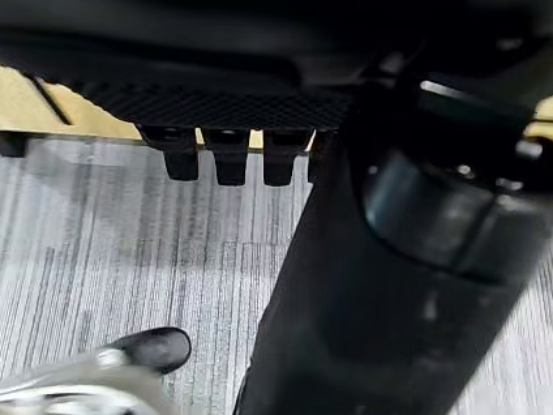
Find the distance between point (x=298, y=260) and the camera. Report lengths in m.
0.07 meters
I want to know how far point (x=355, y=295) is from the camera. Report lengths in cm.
6 centimeters
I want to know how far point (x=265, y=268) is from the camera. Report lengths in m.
0.64 meters
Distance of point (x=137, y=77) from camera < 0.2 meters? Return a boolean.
true
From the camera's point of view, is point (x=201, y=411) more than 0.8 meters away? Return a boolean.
false
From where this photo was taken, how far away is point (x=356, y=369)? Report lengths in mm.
63 millimeters
